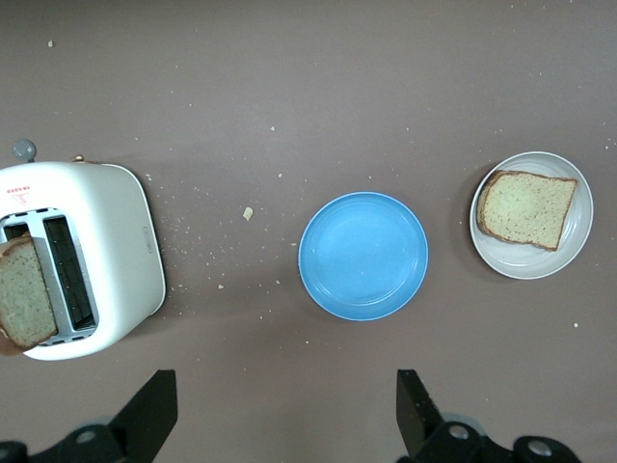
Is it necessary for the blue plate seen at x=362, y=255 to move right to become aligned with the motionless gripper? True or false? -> false
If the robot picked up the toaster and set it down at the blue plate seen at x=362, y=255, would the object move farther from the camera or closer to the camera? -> farther
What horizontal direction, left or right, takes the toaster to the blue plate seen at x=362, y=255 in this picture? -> right
